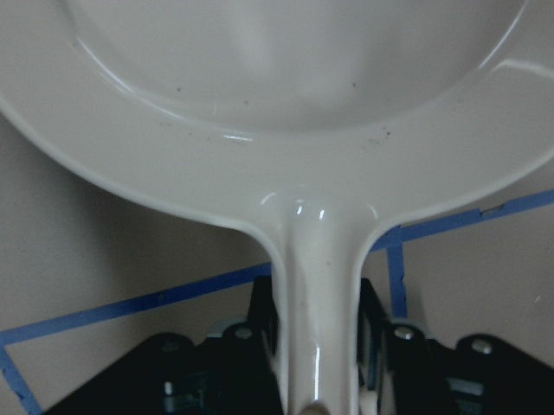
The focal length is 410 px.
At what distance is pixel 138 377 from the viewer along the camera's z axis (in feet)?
0.304

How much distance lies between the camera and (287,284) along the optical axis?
0.454ft

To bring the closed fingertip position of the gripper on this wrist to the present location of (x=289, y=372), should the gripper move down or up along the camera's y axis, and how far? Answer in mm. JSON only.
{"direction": "down", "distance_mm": 19}

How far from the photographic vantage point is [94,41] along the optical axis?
16.4cm

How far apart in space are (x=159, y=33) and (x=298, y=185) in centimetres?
8.6

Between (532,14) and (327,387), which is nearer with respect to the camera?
(327,387)

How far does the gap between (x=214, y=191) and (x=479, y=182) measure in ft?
0.309

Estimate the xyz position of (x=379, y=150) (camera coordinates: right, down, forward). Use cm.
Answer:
(4.1, -2.4, 17.3)

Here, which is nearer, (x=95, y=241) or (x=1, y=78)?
(x=1, y=78)

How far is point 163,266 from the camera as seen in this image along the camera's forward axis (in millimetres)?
228

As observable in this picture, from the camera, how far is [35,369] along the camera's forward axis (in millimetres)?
243

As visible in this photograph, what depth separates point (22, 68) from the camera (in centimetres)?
13.1

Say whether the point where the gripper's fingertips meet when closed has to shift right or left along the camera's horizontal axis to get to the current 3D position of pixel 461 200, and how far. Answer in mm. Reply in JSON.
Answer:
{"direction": "right", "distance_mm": 49}

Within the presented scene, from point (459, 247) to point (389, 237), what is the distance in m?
0.047

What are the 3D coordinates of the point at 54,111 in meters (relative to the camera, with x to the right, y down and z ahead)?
(-0.076, -0.031, 0.133)

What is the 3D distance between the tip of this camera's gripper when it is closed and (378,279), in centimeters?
10.4

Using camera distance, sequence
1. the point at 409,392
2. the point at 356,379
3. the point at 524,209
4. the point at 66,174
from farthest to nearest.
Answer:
the point at 524,209 > the point at 66,174 > the point at 356,379 > the point at 409,392

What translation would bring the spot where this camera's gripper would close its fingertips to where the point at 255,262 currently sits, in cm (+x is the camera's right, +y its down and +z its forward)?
(-2.8, -0.6, 7.7)

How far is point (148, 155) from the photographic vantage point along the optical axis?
0.151 m

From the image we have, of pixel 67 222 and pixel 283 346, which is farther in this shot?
pixel 67 222

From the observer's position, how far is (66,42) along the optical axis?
6.06 inches

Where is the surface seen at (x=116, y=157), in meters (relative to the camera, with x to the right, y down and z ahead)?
(-0.058, -0.017, 0.140)

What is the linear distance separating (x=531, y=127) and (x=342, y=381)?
0.113 meters

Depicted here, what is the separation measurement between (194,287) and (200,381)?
0.138m

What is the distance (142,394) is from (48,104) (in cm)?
9.8

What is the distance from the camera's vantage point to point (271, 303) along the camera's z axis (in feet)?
0.442

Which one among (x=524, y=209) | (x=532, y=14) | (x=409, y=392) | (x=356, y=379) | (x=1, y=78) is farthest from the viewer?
(x=524, y=209)
